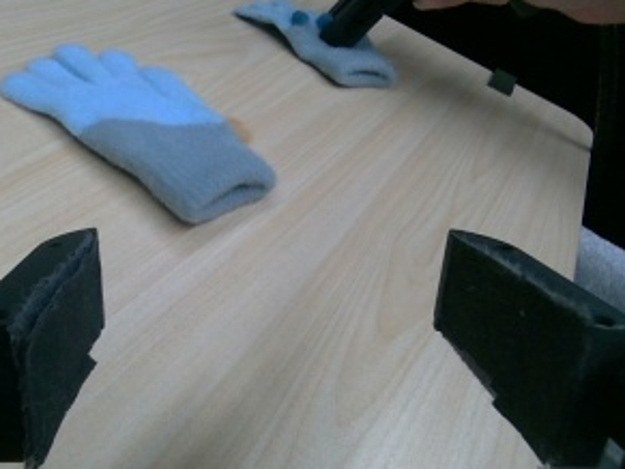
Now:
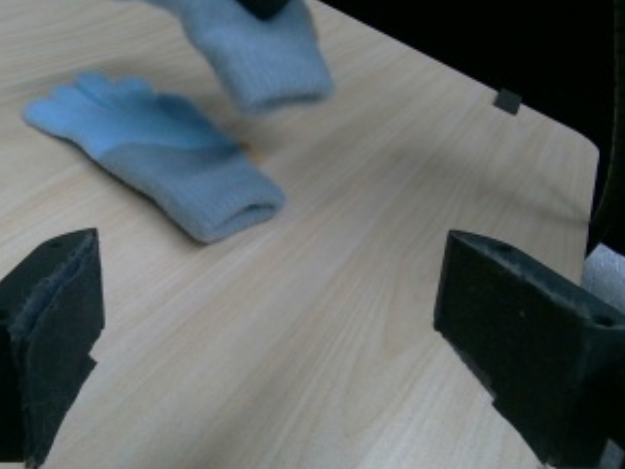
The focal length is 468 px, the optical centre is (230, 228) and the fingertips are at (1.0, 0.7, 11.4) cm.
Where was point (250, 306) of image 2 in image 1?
[239, 290]
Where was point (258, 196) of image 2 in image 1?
[248, 175]
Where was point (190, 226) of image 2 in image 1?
[175, 207]
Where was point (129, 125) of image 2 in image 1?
[112, 100]
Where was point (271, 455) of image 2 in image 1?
[261, 445]
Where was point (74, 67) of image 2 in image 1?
[53, 39]
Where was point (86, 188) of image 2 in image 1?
[66, 165]
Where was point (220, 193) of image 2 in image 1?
[208, 171]
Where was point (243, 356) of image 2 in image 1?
[232, 341]
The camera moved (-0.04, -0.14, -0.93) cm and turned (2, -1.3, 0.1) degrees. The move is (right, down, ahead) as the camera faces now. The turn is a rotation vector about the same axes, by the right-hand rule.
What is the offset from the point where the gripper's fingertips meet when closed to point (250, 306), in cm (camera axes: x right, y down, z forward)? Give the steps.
In image 1: (239, 290)
Lens distortion: small
Corrected for the turn = (239, 290) rotated by (-2, 1.3, -0.1) degrees = (250, 307)
Disparity in y = 307 − 306 = 1 px, too small to triangulate
Estimated depth ≈ 18.7 cm
Right of the camera = (x − centre x) × depth / focal length = (250 − 230) × 18.7 / 468 = 0.8 cm
Down from the camera = (y − centre y) × depth / focal length = (306 − 228) × 18.7 / 468 = 3.1 cm
From the fingertips = (right, down, depth) − fingertips = (0.8, 3.1, 18.7) − (1.0, 0.7, 11.4) = (-0.2, 2.4, 7.3) cm
Would closing now pinch that exact spot? no
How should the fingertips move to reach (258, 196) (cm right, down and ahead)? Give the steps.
In image 1: (248, 175)
Lens distortion: small
Corrected for the turn = (248, 175) rotated by (-2, 1.3, -0.1) degrees = (258, 191)
Disparity in y = 191 − 196 = -5 px, too small to triangulate
Estimated depth ≈ 20.9 cm
Right of the camera = (x − centre x) × depth / focal length = (258 − 230) × 20.9 / 468 = 1.3 cm
Down from the camera = (y − centre y) × depth / focal length = (196 − 228) × 20.9 / 468 = -1.4 cm
From the fingertips = (right, down, depth) − fingertips = (1.3, -1.4, 20.9) − (1.0, 0.7, 11.4) = (0.3, -2.1, 9.5) cm
Would closing now pinch that exact spot? no
